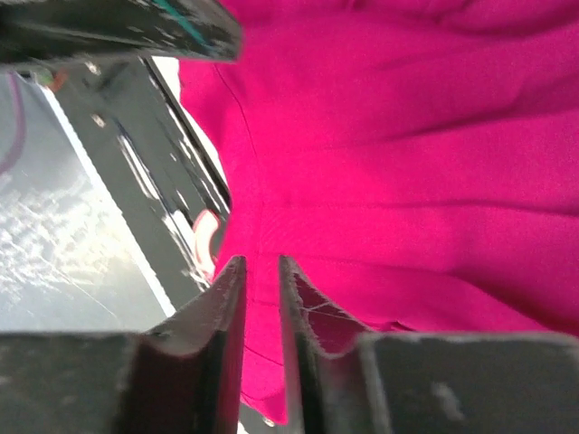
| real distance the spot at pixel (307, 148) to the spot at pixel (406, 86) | 8.2 cm. |
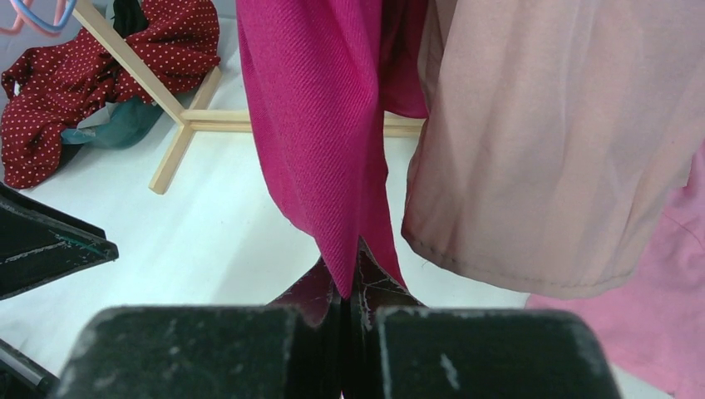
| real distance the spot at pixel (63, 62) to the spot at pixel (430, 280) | 76.9 cm. |
